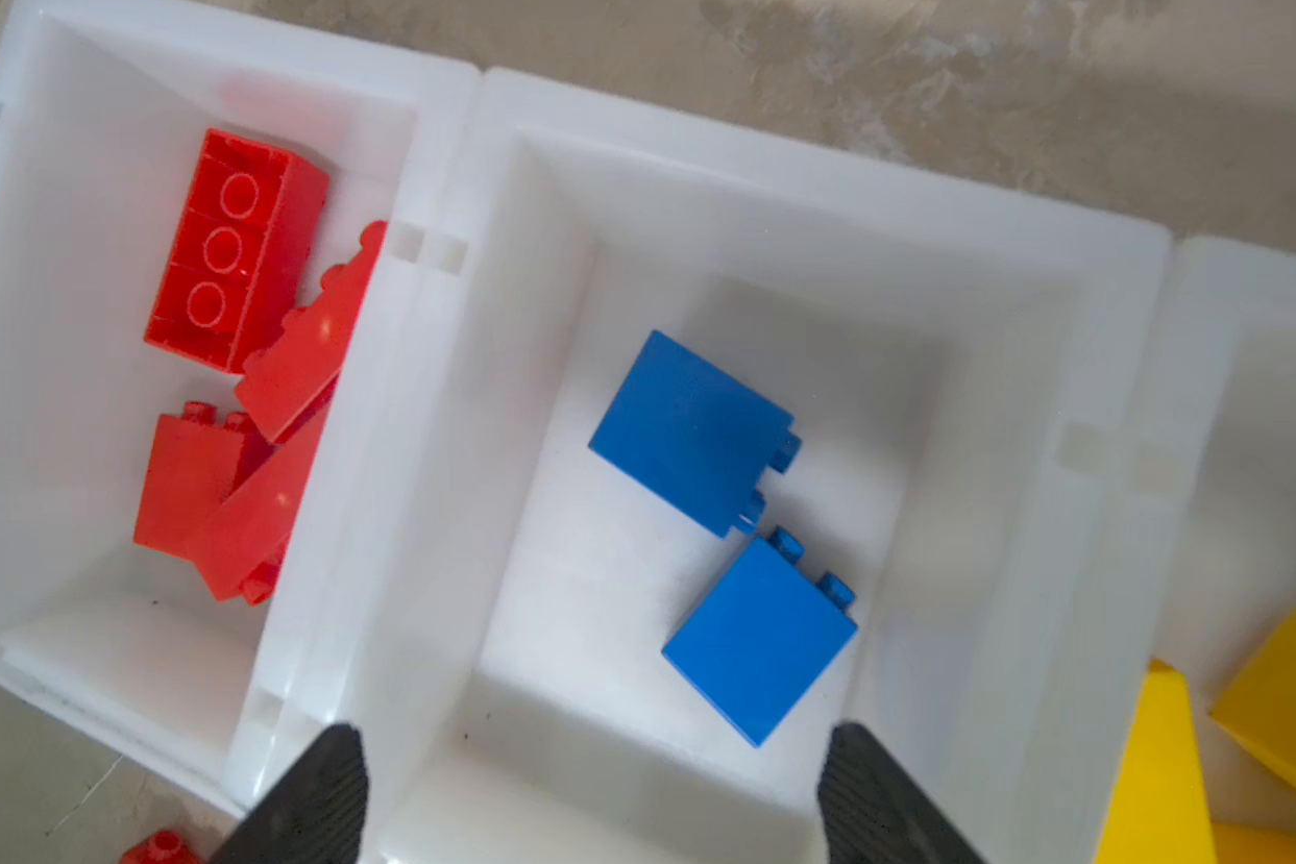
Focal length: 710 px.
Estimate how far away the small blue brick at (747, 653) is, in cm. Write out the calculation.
Real span ≈ 3.8 cm
Endpoints: (709, 700), (808, 581)
Span in pixels = √((808 - 709)² + (700 - 581)²) = 155 px
Distance = focal length × real span / span in pixels = 710 × 3.8 / 155 = 17.4 cm
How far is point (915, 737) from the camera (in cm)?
12.9
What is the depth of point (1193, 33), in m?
0.182
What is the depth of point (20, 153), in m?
0.174
